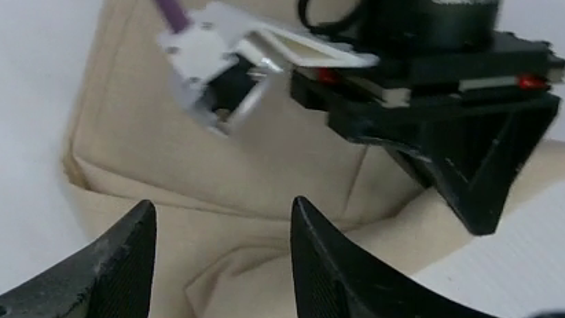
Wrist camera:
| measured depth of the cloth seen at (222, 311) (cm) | 27.1 |
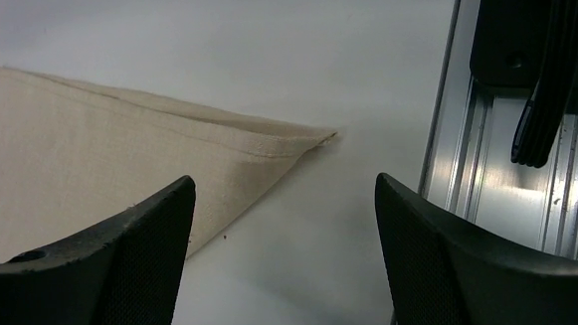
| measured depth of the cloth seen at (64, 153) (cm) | 32.1 |
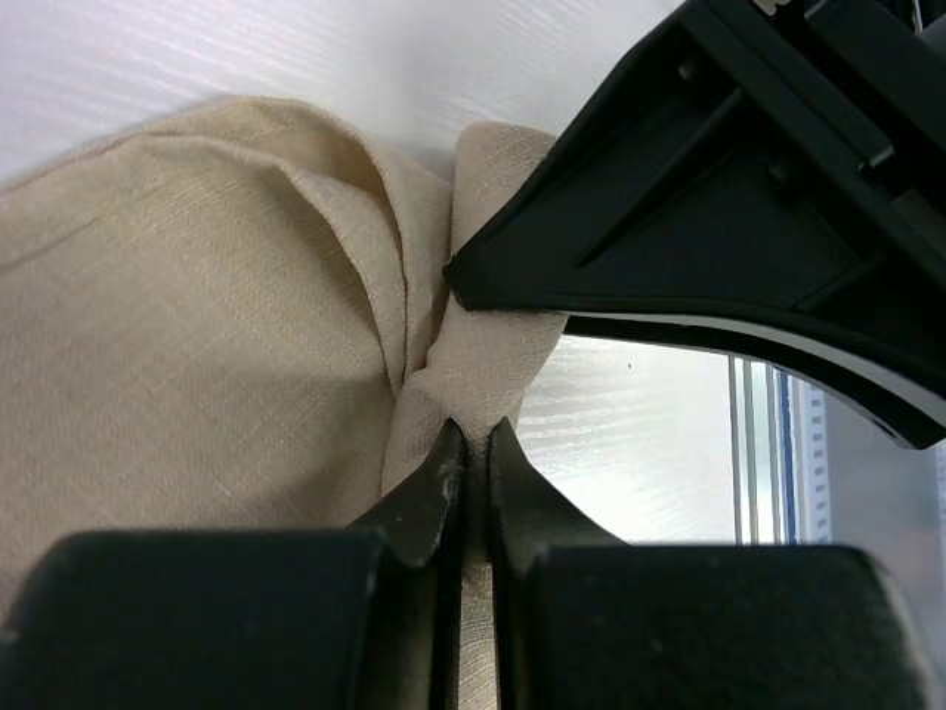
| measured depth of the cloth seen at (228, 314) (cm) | 12.8 |
